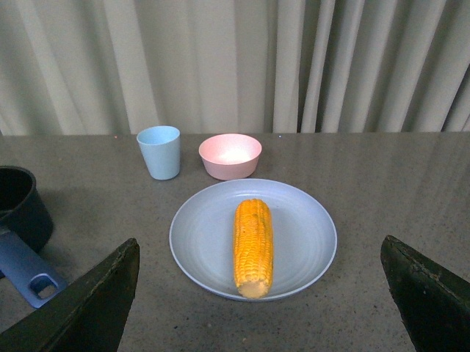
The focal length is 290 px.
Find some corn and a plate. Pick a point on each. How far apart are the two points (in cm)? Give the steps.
Corn: at (253, 247), depth ≈ 32.6 cm
Plate: at (305, 240), depth ≈ 41.0 cm
Offset across the image ≈ 7.9 cm
Depth offset = 41.0 − 32.6 = 8.4 cm
Total distance = √(offset across the image² + depth offset²) = √(7.9² + 8.4²) = 11.5 cm
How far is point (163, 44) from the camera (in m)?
0.623
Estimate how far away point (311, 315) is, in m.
0.323
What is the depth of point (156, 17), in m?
0.591
